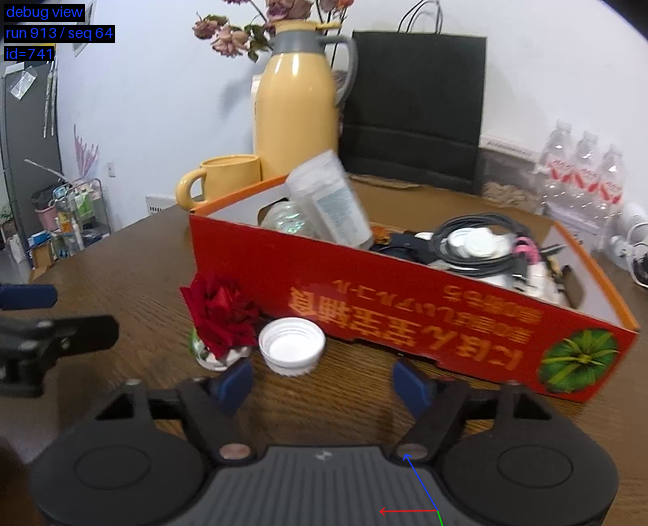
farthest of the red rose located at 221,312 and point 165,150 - Point 165,150
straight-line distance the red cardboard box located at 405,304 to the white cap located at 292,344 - 2.9 inches
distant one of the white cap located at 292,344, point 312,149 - Point 312,149
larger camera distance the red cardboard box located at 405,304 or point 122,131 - Point 122,131
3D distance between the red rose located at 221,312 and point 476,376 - 6.7 inches
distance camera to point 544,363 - 5.9 inches
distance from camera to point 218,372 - 7.1 inches
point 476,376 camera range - 7.0 inches
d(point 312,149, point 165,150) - 32.8 inches
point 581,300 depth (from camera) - 7.5 inches
